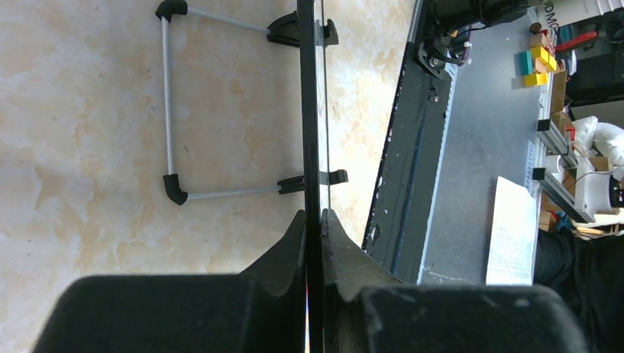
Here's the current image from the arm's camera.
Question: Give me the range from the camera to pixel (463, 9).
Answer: 0.453 m

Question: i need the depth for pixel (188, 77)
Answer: 0.270 m

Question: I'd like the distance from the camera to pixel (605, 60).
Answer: 3.069 m

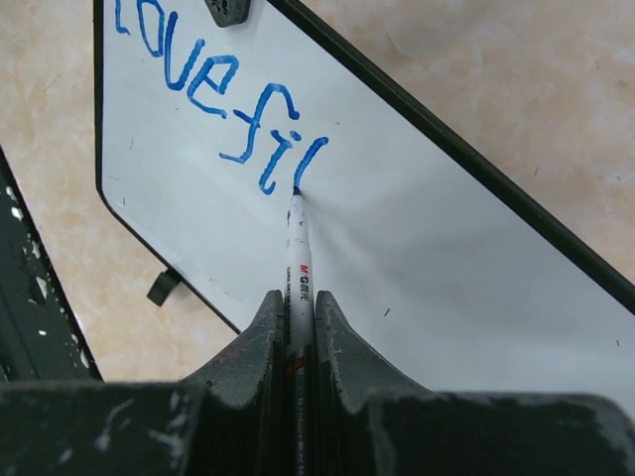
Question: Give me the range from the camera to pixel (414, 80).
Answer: 0.309 m

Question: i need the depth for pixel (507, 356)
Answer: 0.169 m

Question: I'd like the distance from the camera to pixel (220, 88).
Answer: 0.177 m

